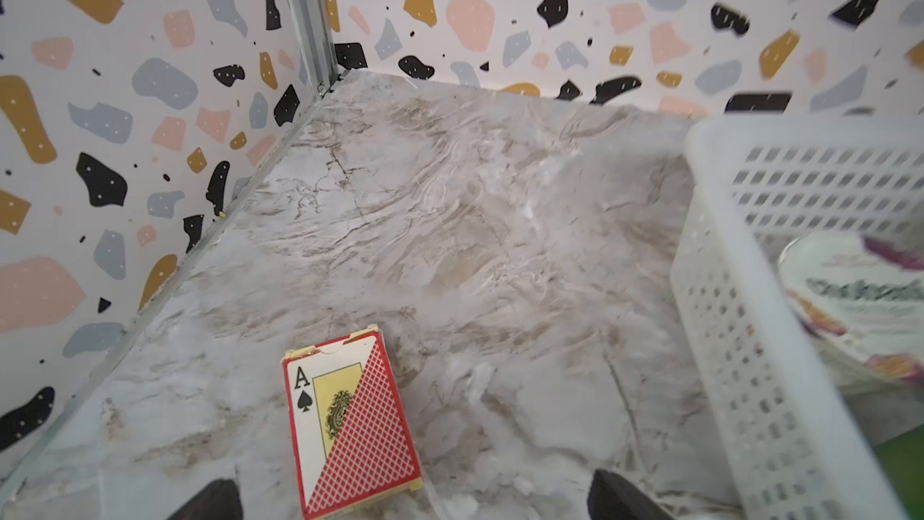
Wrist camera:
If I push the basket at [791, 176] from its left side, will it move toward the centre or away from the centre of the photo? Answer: Away from the centre.
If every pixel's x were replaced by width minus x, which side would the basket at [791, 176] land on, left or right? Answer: Left.
